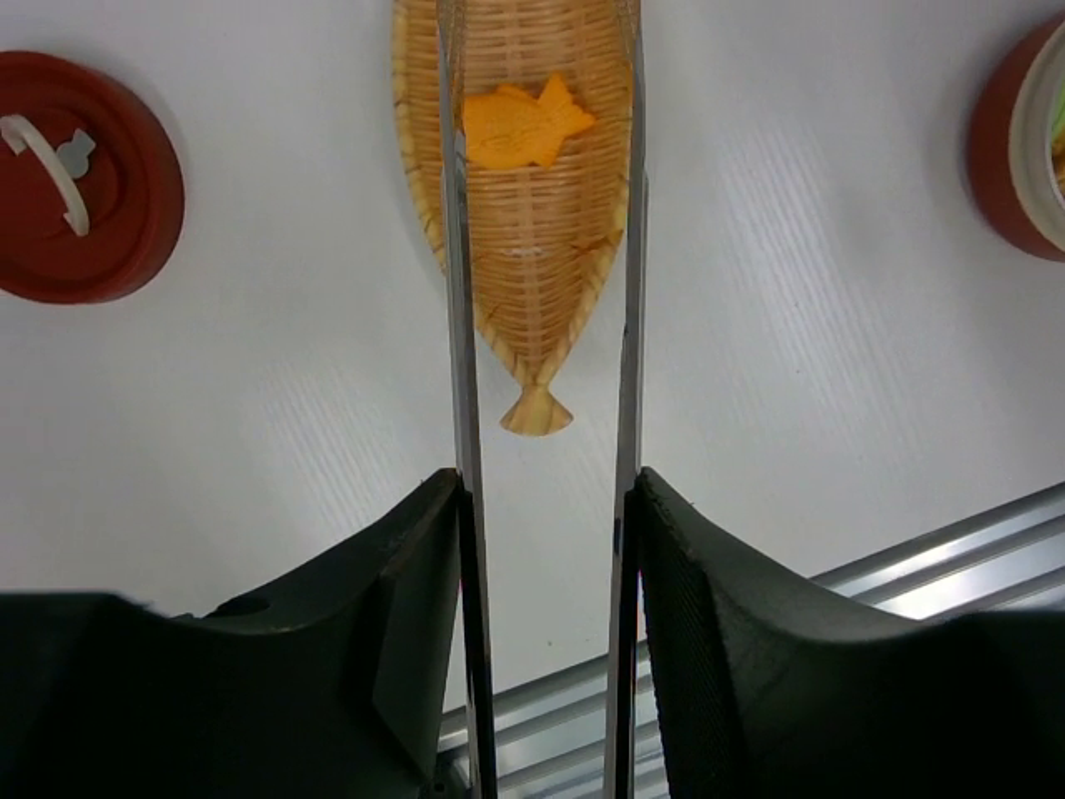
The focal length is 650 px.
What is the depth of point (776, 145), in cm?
30.9
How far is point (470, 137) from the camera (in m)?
0.290
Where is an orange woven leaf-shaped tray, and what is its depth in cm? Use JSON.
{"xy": [544, 225], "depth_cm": 31.1}
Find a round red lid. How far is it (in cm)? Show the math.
Position in the image: (90, 173)
Endpoints: (92, 70), (92, 302)
Apparent size = 302 - 70 = 232 px
Actual size ≈ 10.7 cm
Distance = focal length * actual size / apparent size = 650 * 10.7 / 232 = 30.0 cm
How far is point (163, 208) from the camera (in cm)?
31.1
